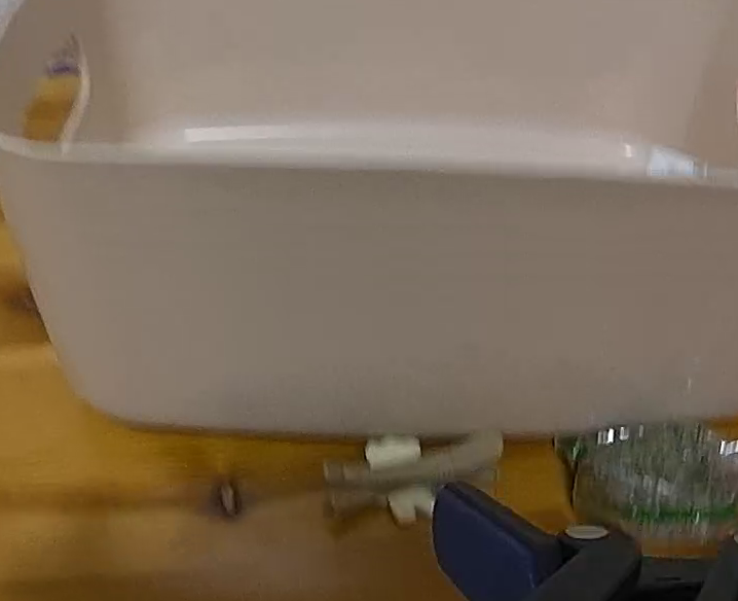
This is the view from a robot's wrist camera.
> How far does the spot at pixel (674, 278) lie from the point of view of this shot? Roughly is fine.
19 centimeters.
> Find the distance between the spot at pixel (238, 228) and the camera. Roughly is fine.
17 centimeters.
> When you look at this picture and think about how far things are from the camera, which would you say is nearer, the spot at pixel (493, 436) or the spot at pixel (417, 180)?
The spot at pixel (417, 180).
